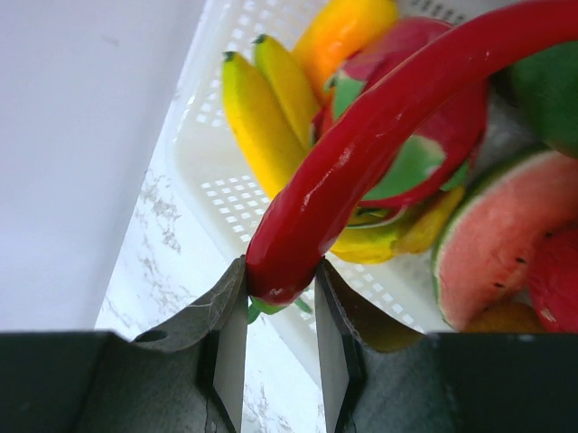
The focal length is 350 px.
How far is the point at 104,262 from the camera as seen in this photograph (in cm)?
63.6

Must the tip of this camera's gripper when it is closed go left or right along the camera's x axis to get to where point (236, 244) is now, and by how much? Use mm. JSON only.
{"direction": "left", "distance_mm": 35}

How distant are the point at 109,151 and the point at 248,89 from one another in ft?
1.184

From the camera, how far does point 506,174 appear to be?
18.9 cm

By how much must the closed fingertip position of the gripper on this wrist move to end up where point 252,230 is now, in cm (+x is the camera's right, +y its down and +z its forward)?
(-2.4, -1.1, 11.8)

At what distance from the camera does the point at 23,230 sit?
1.629 ft

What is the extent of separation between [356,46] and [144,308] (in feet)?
1.675

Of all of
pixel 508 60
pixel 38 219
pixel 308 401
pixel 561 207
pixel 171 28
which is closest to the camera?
pixel 508 60

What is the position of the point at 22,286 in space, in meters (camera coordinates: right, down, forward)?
(-0.427, 0.111, 0.562)

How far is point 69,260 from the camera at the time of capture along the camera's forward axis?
58.5 cm

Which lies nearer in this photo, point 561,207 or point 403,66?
point 403,66

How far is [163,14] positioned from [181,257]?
308 mm

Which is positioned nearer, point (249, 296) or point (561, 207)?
point (249, 296)

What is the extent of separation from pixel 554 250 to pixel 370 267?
0.443 ft

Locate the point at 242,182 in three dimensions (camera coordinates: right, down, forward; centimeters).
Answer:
(-3.9, -3.0, 30.5)

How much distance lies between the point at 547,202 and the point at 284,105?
0.161 m

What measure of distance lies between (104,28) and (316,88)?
0.297 metres

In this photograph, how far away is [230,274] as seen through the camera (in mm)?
123

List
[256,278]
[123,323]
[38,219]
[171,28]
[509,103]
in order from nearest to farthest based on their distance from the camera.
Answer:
[256,278]
[509,103]
[171,28]
[38,219]
[123,323]

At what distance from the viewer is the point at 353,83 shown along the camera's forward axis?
0.586 feet

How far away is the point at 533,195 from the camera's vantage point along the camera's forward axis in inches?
7.24

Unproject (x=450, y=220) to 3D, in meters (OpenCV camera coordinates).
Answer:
(0.096, 0.002, 0.208)

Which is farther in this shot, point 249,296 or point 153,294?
point 153,294

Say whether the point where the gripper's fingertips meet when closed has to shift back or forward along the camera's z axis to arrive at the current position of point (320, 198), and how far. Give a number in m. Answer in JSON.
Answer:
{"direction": "back", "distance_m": 0.036}

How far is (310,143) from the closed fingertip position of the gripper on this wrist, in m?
0.113

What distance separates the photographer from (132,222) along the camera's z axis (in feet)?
1.900

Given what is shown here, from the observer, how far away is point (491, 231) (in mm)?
198
